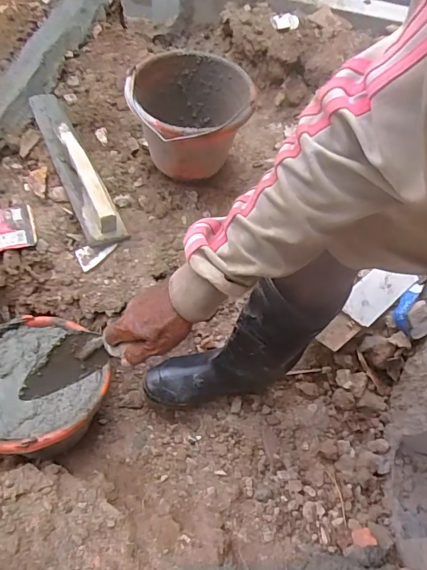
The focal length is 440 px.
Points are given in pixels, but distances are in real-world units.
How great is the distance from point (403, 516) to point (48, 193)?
0.897 metres

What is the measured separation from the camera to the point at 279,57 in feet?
4.030

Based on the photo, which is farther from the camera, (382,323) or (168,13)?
(168,13)

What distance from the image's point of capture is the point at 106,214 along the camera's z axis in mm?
790

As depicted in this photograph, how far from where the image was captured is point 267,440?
2.751 feet

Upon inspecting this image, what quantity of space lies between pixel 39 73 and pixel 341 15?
2.947ft

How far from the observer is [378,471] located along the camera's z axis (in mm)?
840

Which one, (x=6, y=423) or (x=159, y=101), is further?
(x=159, y=101)

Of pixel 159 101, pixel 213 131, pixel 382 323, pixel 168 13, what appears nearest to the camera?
pixel 213 131

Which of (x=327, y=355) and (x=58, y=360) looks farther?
(x=327, y=355)

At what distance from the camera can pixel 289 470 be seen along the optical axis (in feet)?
2.601

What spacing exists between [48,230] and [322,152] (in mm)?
648

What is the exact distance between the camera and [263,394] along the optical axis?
88.1cm

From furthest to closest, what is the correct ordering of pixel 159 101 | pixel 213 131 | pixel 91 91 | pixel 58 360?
pixel 91 91 → pixel 159 101 → pixel 213 131 → pixel 58 360

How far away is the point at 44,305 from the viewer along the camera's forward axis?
840 millimetres

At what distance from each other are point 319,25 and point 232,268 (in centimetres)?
118.5

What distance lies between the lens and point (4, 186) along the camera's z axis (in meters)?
0.883

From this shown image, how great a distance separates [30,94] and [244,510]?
3.178 feet

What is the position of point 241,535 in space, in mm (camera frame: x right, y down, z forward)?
(44, 391, 676)

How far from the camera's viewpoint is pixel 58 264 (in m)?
0.837

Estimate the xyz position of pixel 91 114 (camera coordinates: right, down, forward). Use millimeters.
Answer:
(-278, -385, 995)

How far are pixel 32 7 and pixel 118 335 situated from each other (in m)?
1.132

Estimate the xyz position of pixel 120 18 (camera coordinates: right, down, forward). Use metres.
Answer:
(-0.270, -0.770, 1.276)
